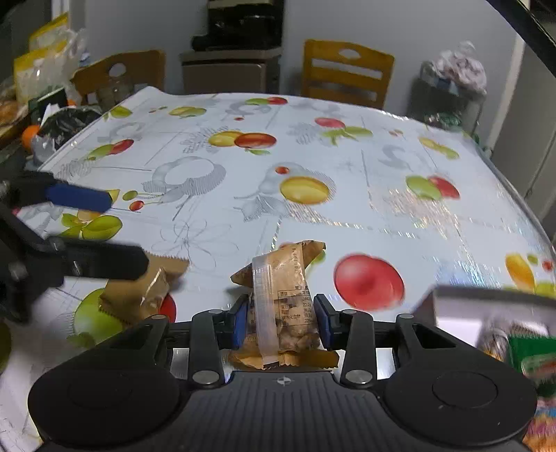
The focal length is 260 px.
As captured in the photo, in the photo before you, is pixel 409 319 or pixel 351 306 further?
pixel 351 306

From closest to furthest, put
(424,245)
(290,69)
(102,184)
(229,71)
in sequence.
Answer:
(424,245)
(102,184)
(229,71)
(290,69)

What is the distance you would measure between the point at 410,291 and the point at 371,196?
0.124 metres

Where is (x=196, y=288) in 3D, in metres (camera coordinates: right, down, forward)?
(-0.065, 0.038, 0.181)

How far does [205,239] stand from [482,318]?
24.3 centimetres

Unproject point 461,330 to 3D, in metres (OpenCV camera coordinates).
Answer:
(0.135, 0.071, 0.156)

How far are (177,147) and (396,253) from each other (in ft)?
1.037

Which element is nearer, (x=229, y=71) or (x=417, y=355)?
(x=417, y=355)

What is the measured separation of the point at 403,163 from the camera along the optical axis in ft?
1.127

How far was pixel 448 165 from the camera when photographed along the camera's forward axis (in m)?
0.359

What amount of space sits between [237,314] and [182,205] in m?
0.181

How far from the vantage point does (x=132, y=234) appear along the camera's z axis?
0.707 feet

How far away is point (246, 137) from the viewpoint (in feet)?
1.196

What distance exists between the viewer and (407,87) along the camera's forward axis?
3.587 ft

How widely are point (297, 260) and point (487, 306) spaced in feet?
0.527

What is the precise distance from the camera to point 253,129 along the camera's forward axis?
1.278 feet

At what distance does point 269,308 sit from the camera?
116 mm

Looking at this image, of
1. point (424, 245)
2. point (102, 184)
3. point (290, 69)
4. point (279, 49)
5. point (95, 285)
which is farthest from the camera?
point (290, 69)

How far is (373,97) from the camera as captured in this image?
109.5 centimetres

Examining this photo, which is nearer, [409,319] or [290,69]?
[409,319]

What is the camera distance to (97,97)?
439 millimetres

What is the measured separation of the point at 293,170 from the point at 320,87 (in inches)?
42.57

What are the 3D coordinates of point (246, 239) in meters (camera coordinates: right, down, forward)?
(-0.033, 0.002, 0.219)
